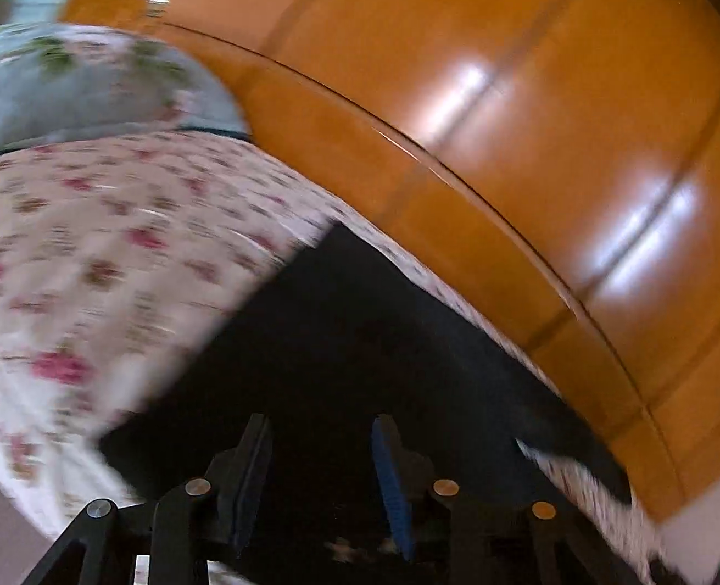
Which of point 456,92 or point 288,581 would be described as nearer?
point 288,581

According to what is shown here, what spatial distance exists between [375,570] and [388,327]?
8.75 inches

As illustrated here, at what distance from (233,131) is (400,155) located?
0.971 ft

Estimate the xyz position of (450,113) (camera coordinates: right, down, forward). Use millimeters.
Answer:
(164, -314, 518)

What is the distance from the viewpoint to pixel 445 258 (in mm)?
613

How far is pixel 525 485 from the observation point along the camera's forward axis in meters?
0.278

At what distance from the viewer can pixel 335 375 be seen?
0.740 feet

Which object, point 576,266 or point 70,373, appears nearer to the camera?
point 70,373

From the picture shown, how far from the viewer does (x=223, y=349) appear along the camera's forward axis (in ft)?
0.591

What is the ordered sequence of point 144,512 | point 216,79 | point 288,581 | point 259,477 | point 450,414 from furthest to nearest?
1. point 216,79
2. point 450,414
3. point 288,581
4. point 259,477
5. point 144,512

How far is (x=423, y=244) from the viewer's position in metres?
0.613

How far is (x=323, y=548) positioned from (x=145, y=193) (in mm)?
291

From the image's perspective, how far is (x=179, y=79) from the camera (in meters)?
0.406

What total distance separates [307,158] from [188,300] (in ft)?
1.604

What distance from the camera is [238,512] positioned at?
61 mm

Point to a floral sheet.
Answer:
[70,257]

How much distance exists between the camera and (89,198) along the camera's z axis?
18.9cm

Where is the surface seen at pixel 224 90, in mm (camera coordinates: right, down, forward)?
(-237, -389, 515)
